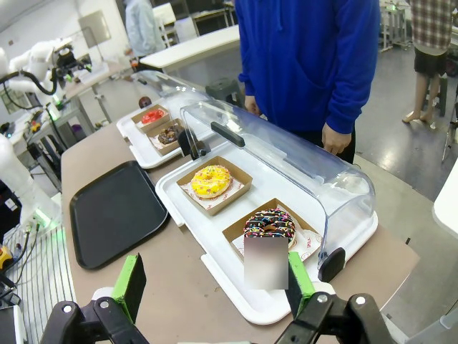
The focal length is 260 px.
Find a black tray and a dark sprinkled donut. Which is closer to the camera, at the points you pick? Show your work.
Black tray: pixel (115, 211), depth ≈ 64.2 cm
Dark sprinkled donut: pixel (270, 222), depth ≈ 45.6 cm
Comparison: 45.6 < 64.2
Answer: dark sprinkled donut
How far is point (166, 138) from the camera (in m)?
0.797
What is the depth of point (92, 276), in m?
0.494
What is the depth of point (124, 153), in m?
0.852
